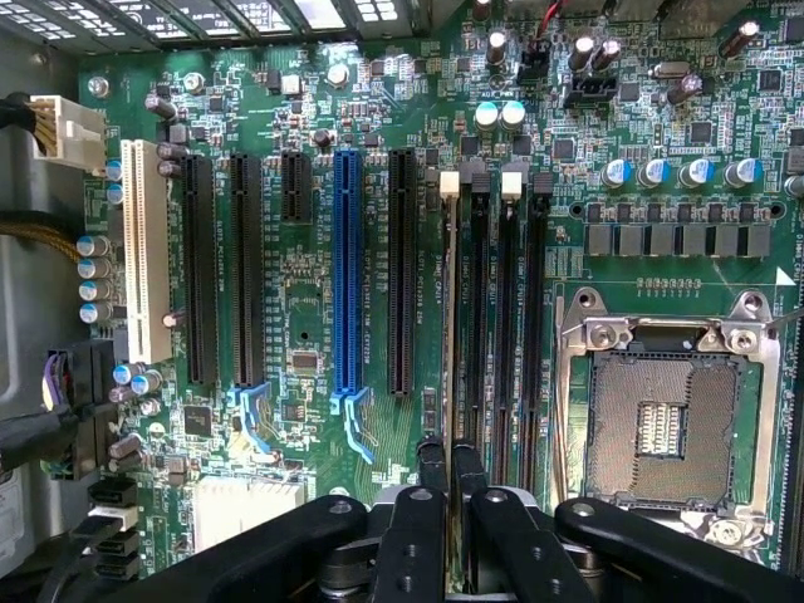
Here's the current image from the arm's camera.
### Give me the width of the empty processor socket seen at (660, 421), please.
Something like 4.9 cm.

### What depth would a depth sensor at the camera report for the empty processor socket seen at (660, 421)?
The depth is 17.9 cm.

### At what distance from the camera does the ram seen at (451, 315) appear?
The depth is 18.3 cm.

